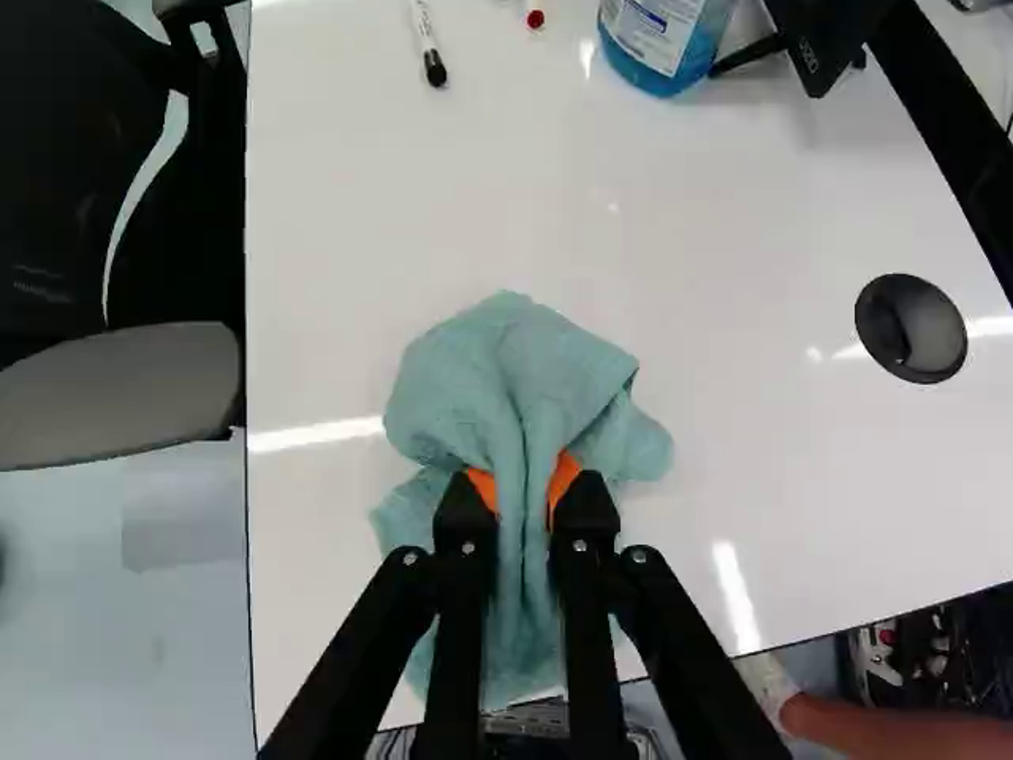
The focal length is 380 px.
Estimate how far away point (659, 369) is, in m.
0.278
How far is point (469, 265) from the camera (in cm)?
30.0
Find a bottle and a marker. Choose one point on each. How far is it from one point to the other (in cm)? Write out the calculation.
Bottle: pixel (659, 43), depth: about 29.8 cm
Marker: pixel (434, 67), depth: about 33.0 cm
Gap in the image plane: about 18.8 cm
Depth gap = 33.0 - 29.8 = 3.2 cm
Distance = sqrt(gap in the image plane^2 + depth gap^2) = sqrt(18.8^2 + 3.2^2) = 19.1 cm
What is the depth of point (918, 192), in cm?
31.3
